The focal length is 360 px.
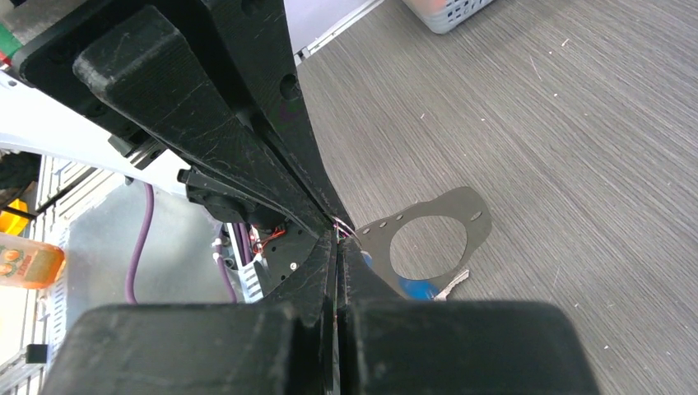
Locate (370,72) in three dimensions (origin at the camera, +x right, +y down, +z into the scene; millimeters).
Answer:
(36, -177, 487)

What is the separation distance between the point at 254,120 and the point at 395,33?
0.440 metres

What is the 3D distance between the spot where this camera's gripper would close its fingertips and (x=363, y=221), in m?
0.258

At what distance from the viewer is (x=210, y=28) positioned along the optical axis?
0.287ft

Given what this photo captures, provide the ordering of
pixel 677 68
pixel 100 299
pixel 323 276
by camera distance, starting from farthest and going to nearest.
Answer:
pixel 100 299, pixel 677 68, pixel 323 276

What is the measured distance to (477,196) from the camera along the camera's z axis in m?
0.360

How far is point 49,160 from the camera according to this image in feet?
2.694

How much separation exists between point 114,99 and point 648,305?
360 mm

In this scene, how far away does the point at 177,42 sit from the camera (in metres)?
0.078

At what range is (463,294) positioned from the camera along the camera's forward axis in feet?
1.089

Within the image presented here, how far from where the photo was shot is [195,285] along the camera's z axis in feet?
1.568

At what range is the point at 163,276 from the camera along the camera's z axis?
0.511 m

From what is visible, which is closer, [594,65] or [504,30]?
[594,65]

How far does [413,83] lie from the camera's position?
1.472 feet

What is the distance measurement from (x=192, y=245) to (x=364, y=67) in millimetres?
352

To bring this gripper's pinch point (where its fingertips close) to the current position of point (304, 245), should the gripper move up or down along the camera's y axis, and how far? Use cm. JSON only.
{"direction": "down", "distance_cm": 3.3}

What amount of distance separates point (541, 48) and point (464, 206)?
0.203 meters

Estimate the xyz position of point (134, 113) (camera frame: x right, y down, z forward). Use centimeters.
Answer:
(-4.9, -2.1, 8.3)

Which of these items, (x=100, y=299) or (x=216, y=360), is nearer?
(x=216, y=360)

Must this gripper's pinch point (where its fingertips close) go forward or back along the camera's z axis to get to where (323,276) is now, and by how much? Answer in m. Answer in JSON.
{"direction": "back", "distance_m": 0.051}

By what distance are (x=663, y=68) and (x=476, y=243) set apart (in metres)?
0.238

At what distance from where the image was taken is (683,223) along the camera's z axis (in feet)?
0.921

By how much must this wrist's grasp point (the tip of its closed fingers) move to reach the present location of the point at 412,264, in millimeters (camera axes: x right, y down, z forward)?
(72, 46, 213)

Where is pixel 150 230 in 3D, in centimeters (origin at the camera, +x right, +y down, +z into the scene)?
(-31.0, 4.6, 56.5)

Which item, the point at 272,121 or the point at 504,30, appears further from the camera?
the point at 504,30

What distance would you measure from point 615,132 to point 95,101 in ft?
1.298

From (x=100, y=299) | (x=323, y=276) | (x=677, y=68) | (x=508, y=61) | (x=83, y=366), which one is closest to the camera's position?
(x=83, y=366)
